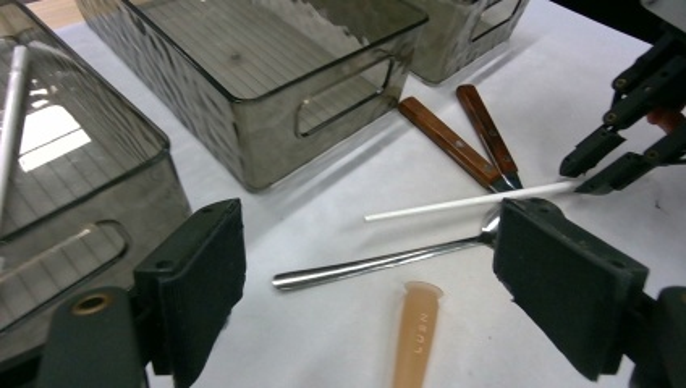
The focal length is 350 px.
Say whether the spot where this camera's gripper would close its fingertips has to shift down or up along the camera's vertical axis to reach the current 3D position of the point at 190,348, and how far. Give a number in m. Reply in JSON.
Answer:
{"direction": "down", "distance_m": 0.022}

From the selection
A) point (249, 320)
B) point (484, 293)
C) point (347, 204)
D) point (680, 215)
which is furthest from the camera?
point (680, 215)

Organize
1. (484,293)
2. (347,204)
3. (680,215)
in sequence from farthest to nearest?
(680,215), (347,204), (484,293)

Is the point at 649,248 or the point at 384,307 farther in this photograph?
the point at 649,248

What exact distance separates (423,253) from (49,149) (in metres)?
0.247

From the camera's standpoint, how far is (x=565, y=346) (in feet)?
0.245

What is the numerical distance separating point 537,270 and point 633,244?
220 mm

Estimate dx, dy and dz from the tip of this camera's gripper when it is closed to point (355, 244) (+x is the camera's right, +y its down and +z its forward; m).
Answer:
(-0.002, 0.023, 0.101)

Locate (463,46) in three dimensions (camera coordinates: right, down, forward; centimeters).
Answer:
(10.3, -12.7, 29.9)

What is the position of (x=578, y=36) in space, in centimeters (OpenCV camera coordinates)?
(27.6, -18.6, 40.8)

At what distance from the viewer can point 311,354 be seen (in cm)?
17.5

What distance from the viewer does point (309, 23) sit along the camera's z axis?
0.325 m

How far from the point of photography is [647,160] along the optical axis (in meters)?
0.212

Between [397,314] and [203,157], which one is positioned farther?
[203,157]

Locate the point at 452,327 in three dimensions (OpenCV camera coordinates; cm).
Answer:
(6.0, 7.3, 19.1)

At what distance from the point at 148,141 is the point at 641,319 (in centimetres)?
18.1

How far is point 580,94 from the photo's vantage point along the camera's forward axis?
1.106 feet

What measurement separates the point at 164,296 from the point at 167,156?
97mm

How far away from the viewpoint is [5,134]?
224 millimetres

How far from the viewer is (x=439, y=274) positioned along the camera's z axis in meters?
0.210

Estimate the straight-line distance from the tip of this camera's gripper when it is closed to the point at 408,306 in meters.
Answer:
0.087

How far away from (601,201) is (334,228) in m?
0.202

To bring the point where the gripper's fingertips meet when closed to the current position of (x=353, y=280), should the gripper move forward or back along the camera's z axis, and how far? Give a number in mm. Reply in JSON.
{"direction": "forward", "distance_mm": 87}

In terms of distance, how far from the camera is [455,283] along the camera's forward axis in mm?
207

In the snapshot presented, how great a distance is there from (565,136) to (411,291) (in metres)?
0.215

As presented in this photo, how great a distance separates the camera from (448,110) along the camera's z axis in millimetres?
300
